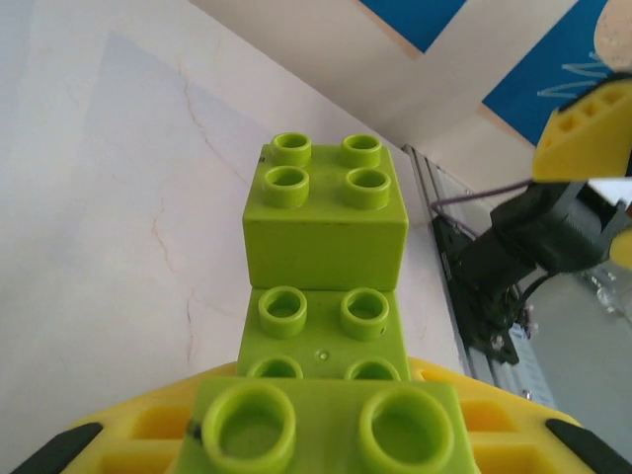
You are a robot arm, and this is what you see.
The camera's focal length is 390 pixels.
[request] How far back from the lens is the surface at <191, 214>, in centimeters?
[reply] 26.0 cm
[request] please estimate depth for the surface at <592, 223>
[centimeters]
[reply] 33.8 cm
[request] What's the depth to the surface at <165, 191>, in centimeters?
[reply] 26.0 cm
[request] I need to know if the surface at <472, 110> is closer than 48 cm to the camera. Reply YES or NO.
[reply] NO
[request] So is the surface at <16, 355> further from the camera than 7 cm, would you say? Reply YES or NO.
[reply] YES
